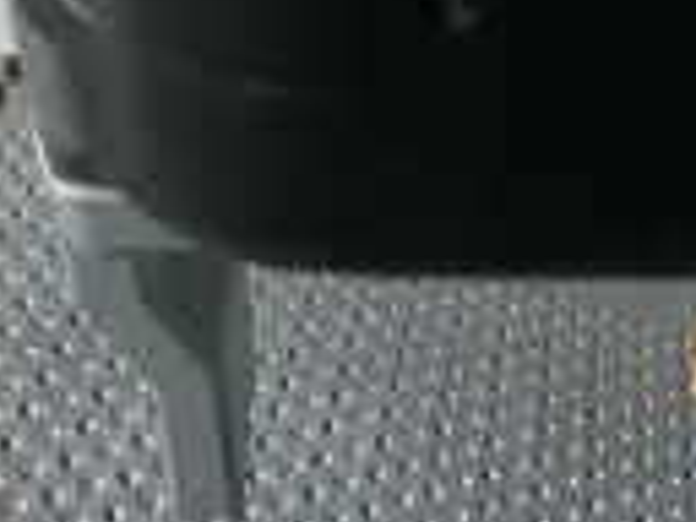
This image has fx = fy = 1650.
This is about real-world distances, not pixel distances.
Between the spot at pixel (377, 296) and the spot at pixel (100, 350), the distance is 13.0 cm.
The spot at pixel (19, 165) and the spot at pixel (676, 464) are 29.4 cm apart.
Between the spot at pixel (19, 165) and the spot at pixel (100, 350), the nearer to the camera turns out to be the spot at pixel (100, 350).
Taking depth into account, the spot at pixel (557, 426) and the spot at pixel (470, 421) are 3.7 cm apart.
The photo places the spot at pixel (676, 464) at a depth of 63.1 cm.
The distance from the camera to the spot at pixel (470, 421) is 62.0 cm.
